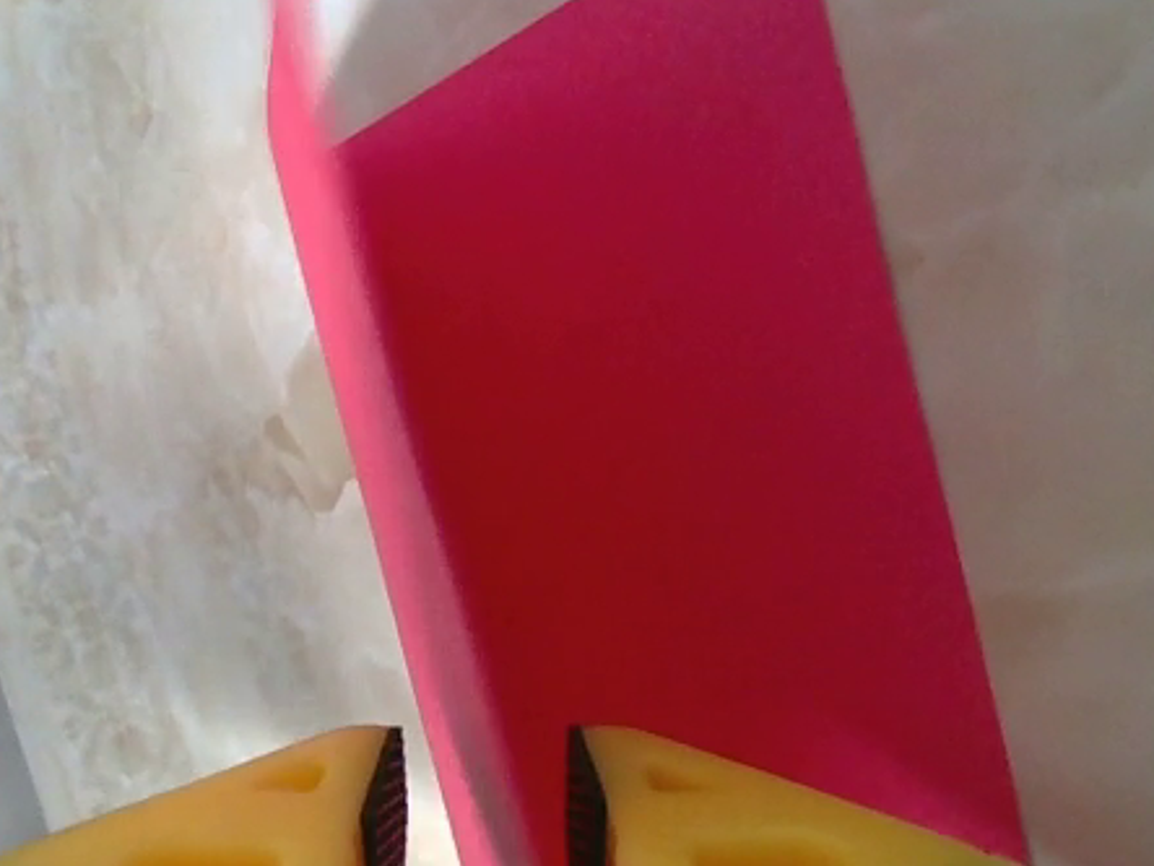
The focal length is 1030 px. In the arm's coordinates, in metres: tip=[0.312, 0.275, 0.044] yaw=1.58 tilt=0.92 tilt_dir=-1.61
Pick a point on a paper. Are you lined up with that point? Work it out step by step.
Paper: pixel (690, 430)
Spot straight below the gripper: (716, 643)
Gap right in the image ~ -0.007 m
Gap up in the image ~ 0.022 m
Image right, in the arm's axes = (cos(yaw), sin(yaw)) = (cos(1.58), sin(1.58)) = (-0.009, 1.000)
Image up, in the arm's axes = (-sin(yaw), cos(yaw)) = (-1.000, -0.009)
Move = gap right * image right + gap up * image up = -0.007 * (-0.009, 1.000) + 0.022 * (-1.000, -0.009) = (-0.022, -0.007) m
New position = tip + move = (0.312, 0.275) + (-0.022, -0.007) = (0.290, 0.268) m
Distance to move = sqrt((-0.022)**2 + (-0.007)**2) = 0.023 m
Lined up (within 0.02 m)? 0.023 >= 0.02, so no
